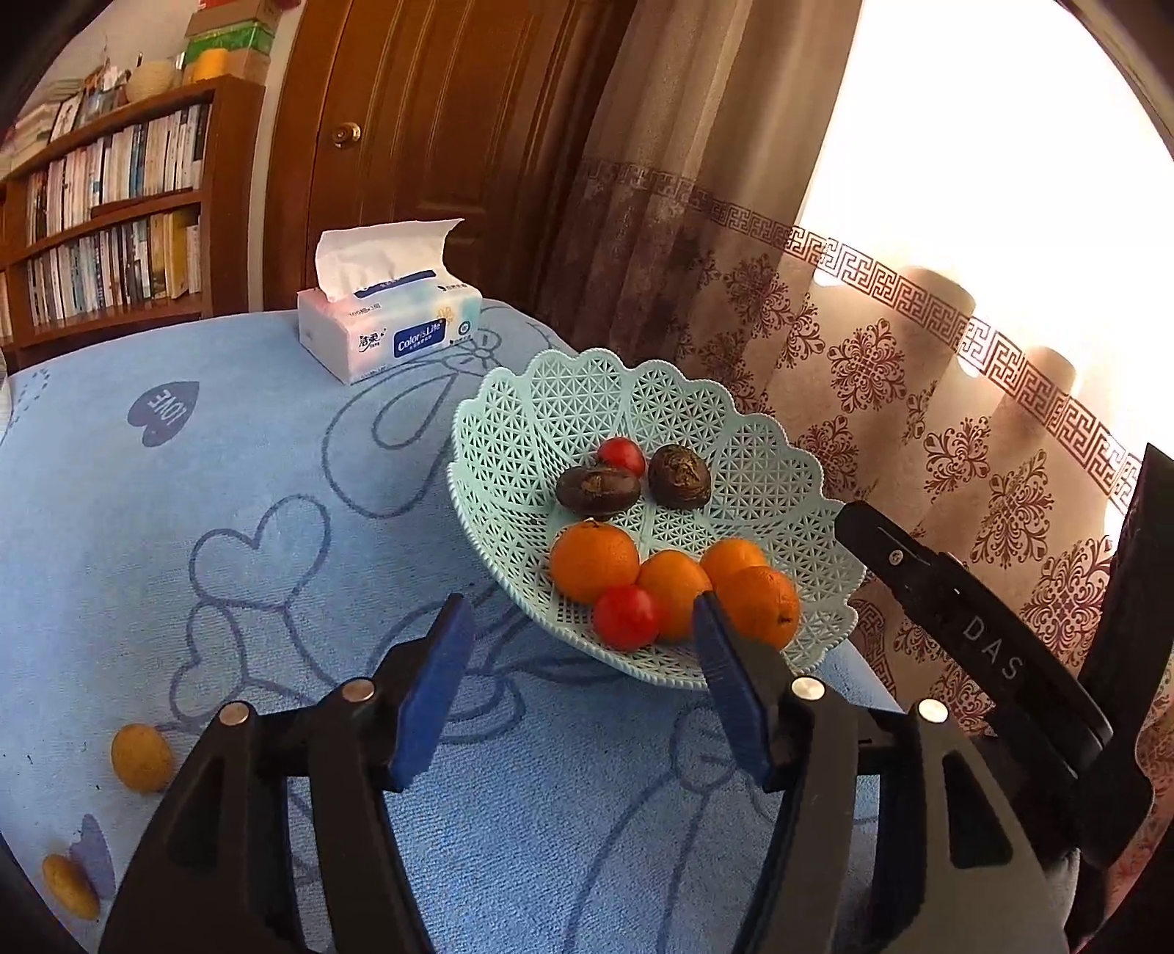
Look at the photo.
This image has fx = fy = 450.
1. Which direction should the red tomato at (625, 617) be nudged, left or right, to bring it sideways toward the tissue pack in the picture?
left
2. Poking the tissue pack so it drifts away from the red tomato at (625, 617): right or left side, as the camera sees it?
right
3. If arms enter from the left and right edges of the photo and the nearer arm always does the grasp, should the left arm take the blue cloth at (250, 541)?
yes
4. Which would need a bigger patch of clear table to be put down, the red tomato at (625, 617) or the tissue pack?
the tissue pack
5. If a waterline drawn on the image rose steadily from its bottom edge, which of the tissue pack or the red tomato at (625, 617) would it reach last?
the tissue pack
